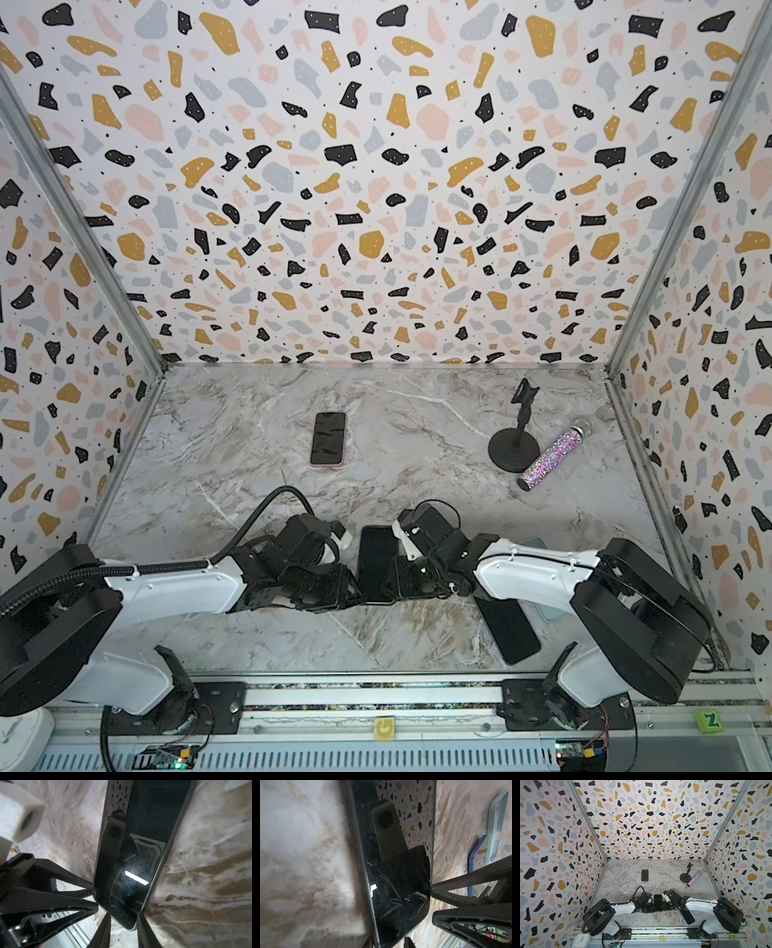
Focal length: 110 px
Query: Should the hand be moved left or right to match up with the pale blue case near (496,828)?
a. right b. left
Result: a
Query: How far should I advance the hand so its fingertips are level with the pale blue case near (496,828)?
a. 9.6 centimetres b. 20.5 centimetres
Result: b
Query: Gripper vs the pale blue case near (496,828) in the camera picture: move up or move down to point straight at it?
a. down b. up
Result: b
